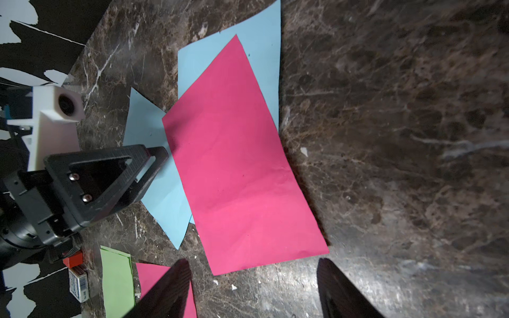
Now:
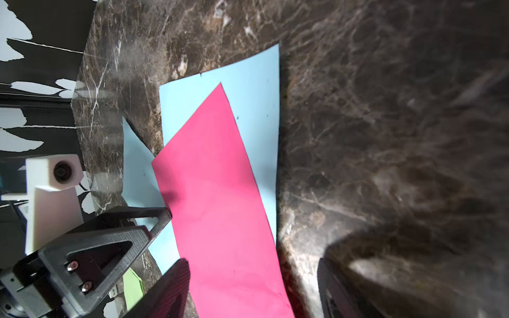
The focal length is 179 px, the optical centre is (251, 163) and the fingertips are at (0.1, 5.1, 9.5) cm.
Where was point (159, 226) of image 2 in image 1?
[158, 162]
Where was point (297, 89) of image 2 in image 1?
[290, 26]
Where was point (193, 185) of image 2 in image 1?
[207, 121]
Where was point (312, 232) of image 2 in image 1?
[302, 115]
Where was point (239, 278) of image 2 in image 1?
[247, 178]
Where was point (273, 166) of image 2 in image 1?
[275, 80]
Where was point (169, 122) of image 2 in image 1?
[186, 76]
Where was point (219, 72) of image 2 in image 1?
[236, 27]
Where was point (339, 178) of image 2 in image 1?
[317, 72]
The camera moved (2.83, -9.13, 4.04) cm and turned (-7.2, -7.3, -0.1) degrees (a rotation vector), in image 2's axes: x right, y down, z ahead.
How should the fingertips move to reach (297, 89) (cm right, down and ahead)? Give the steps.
In image 1: (290, 26)
Lens distortion: small, but non-square pixels can throw off triangulation
Depth by eye ≈ 9.1 cm
Right of the camera ≈ 2.3 cm
Down from the camera ≈ -3.5 cm
From the fingertips = (right, down, depth) − fingertips = (2.3, -3.5, 9.1) − (0.1, 5.1, 9.5) = (2.2, -8.6, -0.4) cm
Would closing now pinch that exact spot? no
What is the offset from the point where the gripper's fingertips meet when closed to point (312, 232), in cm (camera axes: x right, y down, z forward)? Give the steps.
In image 1: (302, 115)
Lens distortion: small
With the camera's turn undone = (302, 115) rotated by (7.2, 7.3, 0.1) degrees = (331, 87)
Disparity in y = 87 − 232 = -145 px
Pixels from centre = 87 − 163 = -76 px
Depth = (focal length × move down − pixels from centre × move ahead) / disparity = (179 × (-9.13) − (-76) × 4.04) / (-145) = (-1634.27 − (-307.04)) / (-145) = -1327.23 / (-145) = 9.2 cm
Right of the camera ≈ 3.1 cm
Down from the camera ≈ 3.3 cm
From the fingertips = (right, down, depth) − fingertips = (3.1, 3.3, 9.2) − (0.1, 5.1, 9.5) = (3.0, -1.8, -0.3) cm
Would closing now pinch that exact spot? maybe
